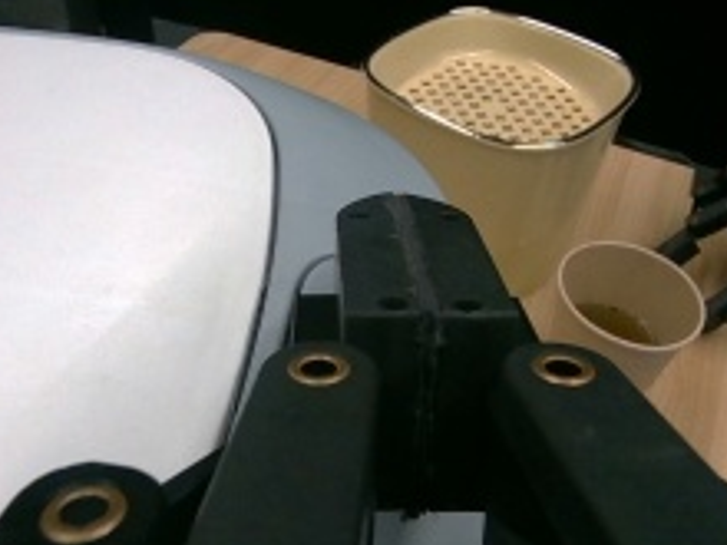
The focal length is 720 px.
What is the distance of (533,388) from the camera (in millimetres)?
74

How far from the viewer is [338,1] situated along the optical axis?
4.650 feet

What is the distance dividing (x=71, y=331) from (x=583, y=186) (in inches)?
14.44

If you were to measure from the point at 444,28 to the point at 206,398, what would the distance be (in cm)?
41.5

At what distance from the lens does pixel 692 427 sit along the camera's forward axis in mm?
408

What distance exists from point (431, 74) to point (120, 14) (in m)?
1.33

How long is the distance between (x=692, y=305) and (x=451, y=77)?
0.20 metres

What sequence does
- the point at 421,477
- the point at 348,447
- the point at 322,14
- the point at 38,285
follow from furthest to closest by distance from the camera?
the point at 322,14, the point at 38,285, the point at 421,477, the point at 348,447

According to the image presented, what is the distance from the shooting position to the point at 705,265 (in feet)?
1.67

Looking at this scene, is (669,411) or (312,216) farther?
(669,411)

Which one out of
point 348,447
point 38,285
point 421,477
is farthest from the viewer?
point 38,285

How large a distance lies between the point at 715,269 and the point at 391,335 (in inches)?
19.22

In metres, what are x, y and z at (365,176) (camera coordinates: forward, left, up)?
(0.137, 0.000, 0.018)

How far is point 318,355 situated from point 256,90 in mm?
92

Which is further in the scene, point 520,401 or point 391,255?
point 391,255

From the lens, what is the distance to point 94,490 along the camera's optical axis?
0.06 m

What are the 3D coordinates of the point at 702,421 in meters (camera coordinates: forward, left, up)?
(0.411, -0.192, -0.085)

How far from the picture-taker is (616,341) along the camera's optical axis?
0.34m

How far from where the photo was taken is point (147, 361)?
0.338 ft

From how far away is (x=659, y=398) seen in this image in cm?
42.1

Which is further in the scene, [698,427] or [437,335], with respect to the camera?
[698,427]

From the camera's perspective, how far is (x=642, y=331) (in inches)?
15.64

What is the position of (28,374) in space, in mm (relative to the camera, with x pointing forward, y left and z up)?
(99, 47, -14)
